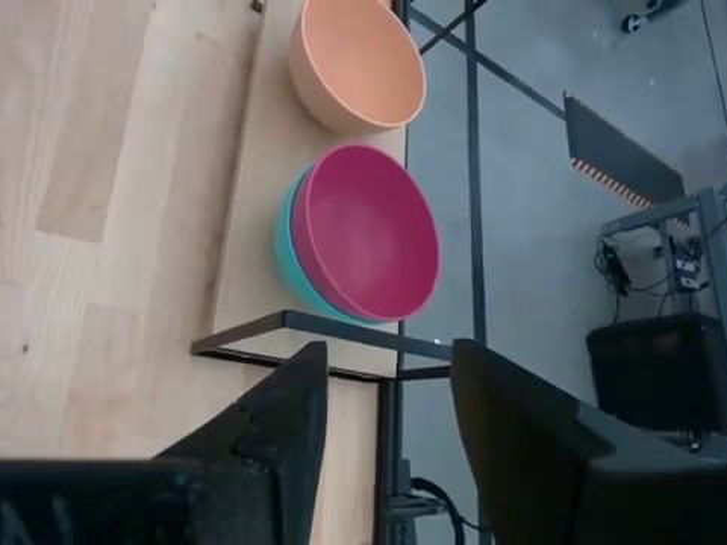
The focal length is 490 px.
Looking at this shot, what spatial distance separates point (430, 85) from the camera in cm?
214.6

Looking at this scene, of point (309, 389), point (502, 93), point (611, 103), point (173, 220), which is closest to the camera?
point (309, 389)

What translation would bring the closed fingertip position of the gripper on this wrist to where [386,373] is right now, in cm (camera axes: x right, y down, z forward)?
(1.8, 8.3, 38.7)

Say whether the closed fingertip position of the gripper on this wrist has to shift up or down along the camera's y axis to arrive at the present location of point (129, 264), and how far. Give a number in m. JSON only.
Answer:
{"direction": "up", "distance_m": 0.026}

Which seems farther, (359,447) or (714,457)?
(714,457)

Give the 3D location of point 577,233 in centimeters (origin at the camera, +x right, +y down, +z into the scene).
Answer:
(110.3, -19.9, 258.0)

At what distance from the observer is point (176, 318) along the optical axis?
423 millimetres

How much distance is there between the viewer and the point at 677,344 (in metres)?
2.06

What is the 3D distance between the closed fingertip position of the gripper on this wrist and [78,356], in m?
0.35

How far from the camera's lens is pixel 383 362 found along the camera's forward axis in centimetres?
49.6

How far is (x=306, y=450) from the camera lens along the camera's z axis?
0.08 meters

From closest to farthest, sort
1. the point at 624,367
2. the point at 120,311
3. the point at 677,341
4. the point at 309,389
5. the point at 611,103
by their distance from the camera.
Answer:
the point at 309,389 → the point at 120,311 → the point at 677,341 → the point at 624,367 → the point at 611,103

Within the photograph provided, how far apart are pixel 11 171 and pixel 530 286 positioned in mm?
2122

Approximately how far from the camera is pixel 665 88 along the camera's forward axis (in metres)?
3.84

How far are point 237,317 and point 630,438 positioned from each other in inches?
14.76

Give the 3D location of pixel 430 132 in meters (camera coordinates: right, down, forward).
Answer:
(0.279, -0.587, 2.070)

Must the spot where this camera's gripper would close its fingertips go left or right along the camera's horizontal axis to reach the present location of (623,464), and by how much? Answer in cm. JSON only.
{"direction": "right", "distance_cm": 2.4}

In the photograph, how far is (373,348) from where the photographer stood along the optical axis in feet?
1.61

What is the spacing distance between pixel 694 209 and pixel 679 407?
1.02 meters

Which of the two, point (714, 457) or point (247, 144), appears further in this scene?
point (714, 457)

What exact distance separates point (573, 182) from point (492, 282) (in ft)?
3.25

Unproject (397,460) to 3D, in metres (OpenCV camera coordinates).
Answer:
(0.035, 0.197, 0.511)

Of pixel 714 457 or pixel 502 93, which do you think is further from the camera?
pixel 502 93

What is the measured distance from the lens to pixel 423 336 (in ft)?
5.79

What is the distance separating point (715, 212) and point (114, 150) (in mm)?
2669

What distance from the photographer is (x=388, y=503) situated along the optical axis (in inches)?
19.41

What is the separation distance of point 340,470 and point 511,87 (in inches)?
97.13
